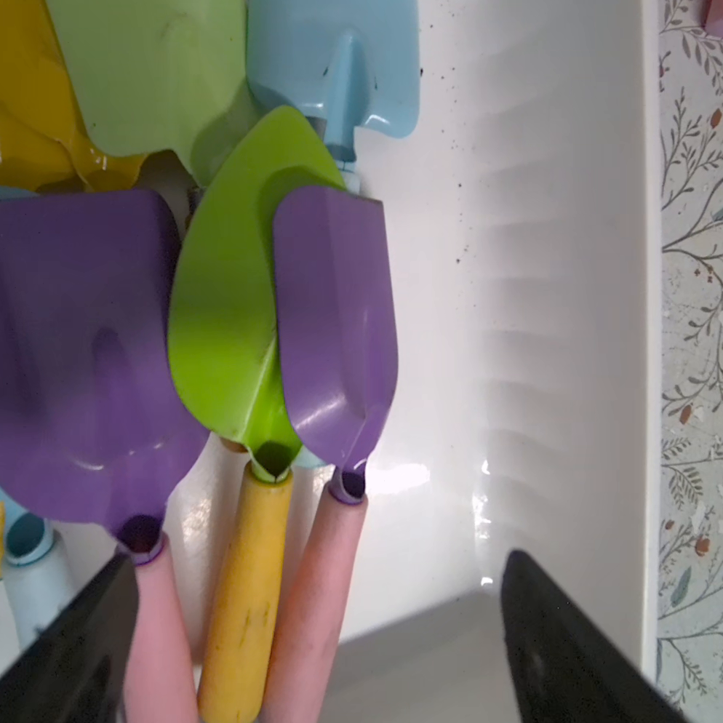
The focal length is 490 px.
Where along the depth axis is the pink handle at (314, 605), counting from the camera? A rough figure will do. Tell me briefly.
Answer:
Around 174 millimetres.
the depth at the purple blade at (339, 350)? A rough figure will do. Tell me briefly.
Answer:
Looks like 155 millimetres.
length the purple blade at (339, 350) please
A rough figure will do. Tell me briefly.
Answer:
About 87 millimetres, I think.
